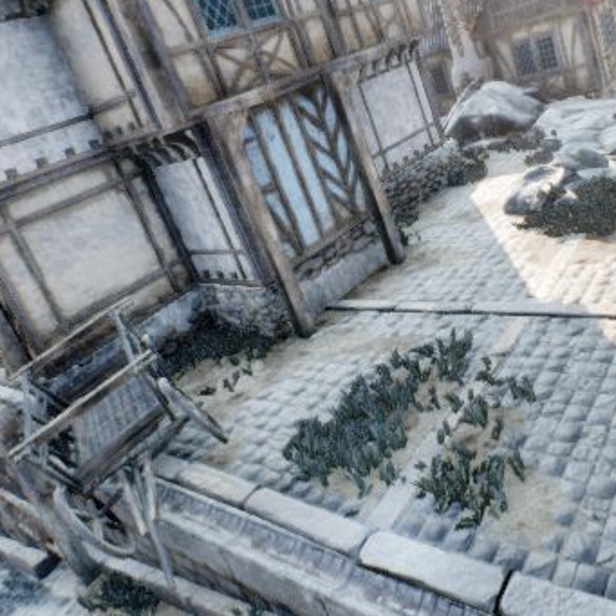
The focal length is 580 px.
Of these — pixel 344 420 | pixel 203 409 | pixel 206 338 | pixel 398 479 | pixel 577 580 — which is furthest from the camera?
pixel 206 338

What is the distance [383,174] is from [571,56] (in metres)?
10.5

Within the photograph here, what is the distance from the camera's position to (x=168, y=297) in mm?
11271

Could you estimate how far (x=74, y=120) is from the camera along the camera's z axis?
9882 mm

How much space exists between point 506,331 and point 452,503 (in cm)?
288

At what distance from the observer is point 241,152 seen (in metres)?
8.90

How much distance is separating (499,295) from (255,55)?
5599 mm

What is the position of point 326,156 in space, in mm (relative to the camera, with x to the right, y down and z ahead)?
(352, -2903, 10651)

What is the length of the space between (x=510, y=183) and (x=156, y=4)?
29.2 ft

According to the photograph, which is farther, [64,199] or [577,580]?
[64,199]

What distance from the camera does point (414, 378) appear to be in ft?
25.3

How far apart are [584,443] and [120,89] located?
8.03 m

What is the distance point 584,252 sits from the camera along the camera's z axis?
8.87 meters

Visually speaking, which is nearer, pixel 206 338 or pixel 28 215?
pixel 28 215

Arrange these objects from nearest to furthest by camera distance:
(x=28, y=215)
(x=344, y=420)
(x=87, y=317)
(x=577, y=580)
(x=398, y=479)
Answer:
(x=577, y=580) < (x=398, y=479) < (x=344, y=420) < (x=28, y=215) < (x=87, y=317)

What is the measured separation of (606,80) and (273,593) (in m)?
19.6

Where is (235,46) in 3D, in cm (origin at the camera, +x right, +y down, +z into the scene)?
(-118, -428, 902)

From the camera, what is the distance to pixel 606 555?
463cm

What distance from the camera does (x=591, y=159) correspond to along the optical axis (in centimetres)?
1150

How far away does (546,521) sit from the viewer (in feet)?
16.8

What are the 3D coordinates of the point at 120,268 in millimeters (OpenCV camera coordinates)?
(-3234, -795, 10653)

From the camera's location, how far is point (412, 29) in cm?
1323

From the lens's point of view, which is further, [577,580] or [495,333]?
[495,333]
